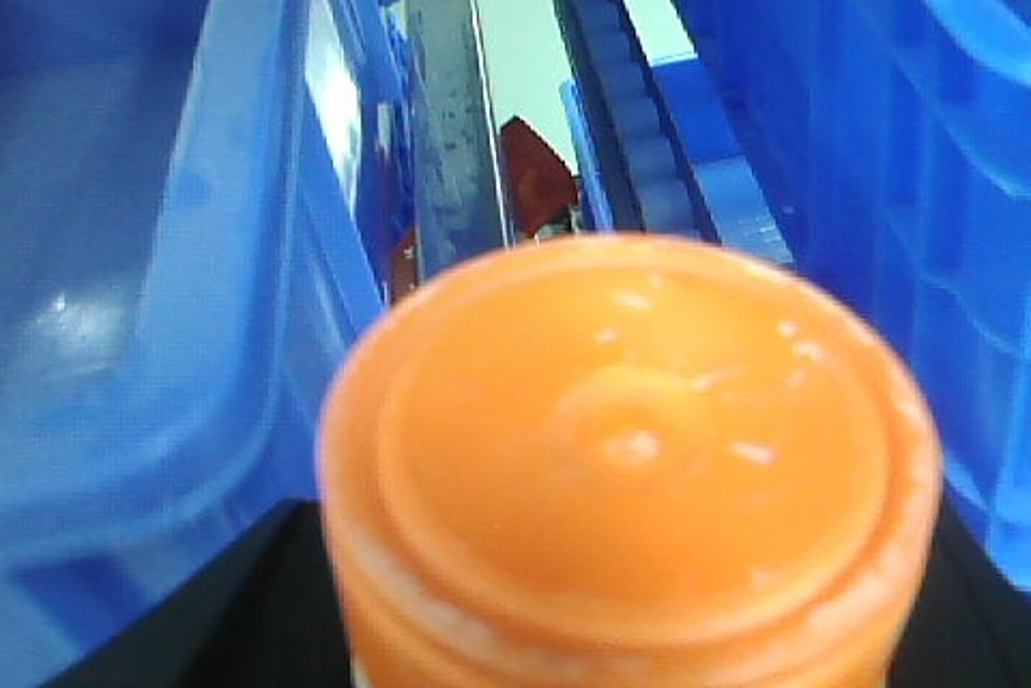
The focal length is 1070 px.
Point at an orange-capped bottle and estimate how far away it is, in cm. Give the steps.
Position in the image: (630, 461)
Opposite edges: (325, 529), (933, 529)
Span in the image = 933 - 325 = 608 px
Real span: about 4.5 cm
Distance from the camera = focal length * real span / span in the image = 1070 * 4.5 / 608 = 7.9 cm
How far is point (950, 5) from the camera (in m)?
0.228
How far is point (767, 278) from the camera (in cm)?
9.4
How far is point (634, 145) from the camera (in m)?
0.484
